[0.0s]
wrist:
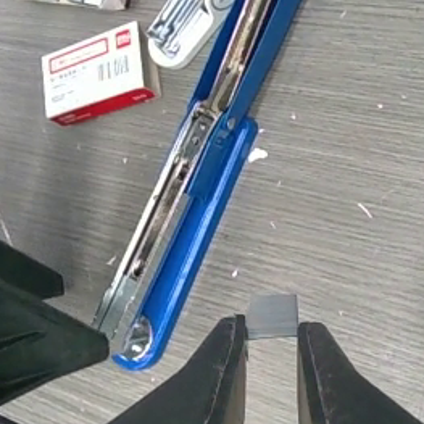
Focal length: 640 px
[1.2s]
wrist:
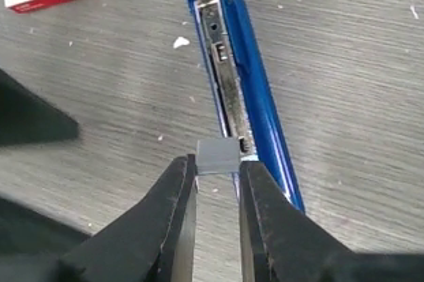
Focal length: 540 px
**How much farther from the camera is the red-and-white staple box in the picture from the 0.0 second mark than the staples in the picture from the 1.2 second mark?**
7.7 inches

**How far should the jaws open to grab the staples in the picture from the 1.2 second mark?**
0.5 inches

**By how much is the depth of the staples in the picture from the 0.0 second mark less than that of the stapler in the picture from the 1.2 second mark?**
6.2 inches

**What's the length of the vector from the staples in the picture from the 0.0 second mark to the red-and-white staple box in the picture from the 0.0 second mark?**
9.6 inches

